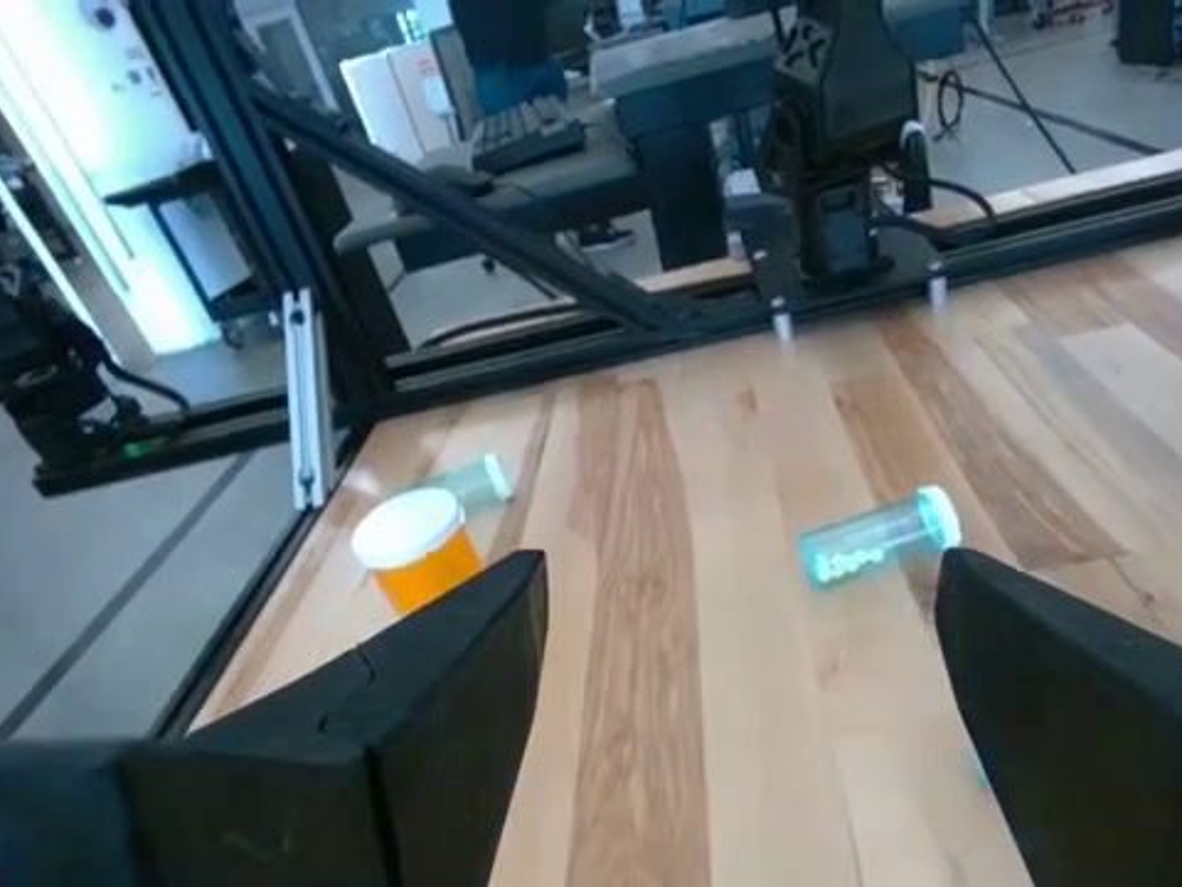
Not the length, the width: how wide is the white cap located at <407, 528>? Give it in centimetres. 4.4 cm
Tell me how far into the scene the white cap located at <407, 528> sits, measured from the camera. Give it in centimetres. 32.4 cm
